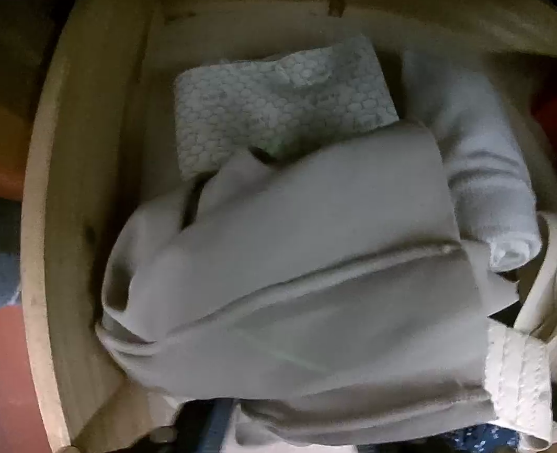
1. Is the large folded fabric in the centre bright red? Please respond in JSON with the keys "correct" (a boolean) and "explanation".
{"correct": false, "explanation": "The large folded fabric in the centre is a plain greyish colour, not bright red."}
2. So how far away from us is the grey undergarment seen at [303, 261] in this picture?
7.9 centimeters
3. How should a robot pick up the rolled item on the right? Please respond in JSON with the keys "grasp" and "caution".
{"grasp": "Close the gripper gently across the sides of the roll, near its middle.", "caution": "Keep the roll closed so that it does not unravel, and avoid catching the neighbouring fabric."}
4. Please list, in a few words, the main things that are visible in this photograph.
Folded and rolled fabric items, a honeycomb-patterned item, a wooden drawer or box.
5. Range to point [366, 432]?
6.7 centimeters
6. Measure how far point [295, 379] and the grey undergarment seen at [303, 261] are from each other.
3.0 centimeters
